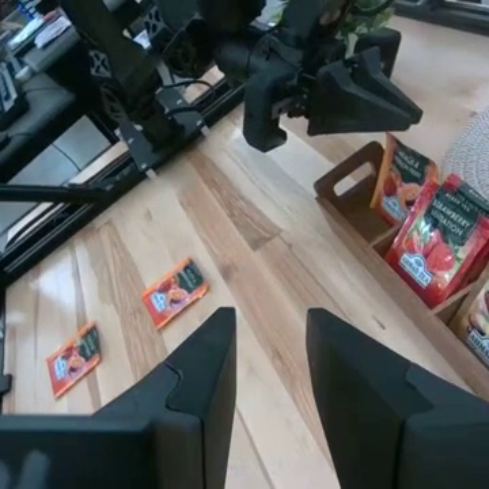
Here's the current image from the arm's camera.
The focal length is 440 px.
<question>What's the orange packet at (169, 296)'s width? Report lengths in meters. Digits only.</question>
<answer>0.073</answer>
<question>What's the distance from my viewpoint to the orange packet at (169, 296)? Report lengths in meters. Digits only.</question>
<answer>0.502</answer>
